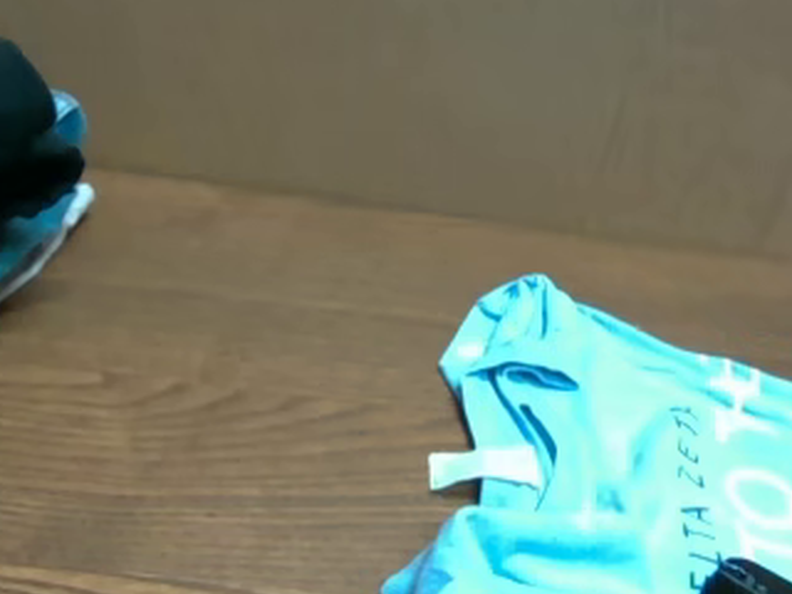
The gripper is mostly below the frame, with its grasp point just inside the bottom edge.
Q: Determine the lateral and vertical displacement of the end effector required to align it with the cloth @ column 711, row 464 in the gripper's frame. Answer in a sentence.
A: It's 19.2 cm right and 17.3 cm down.
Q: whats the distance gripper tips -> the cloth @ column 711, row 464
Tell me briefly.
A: 35.9 cm, roughly.
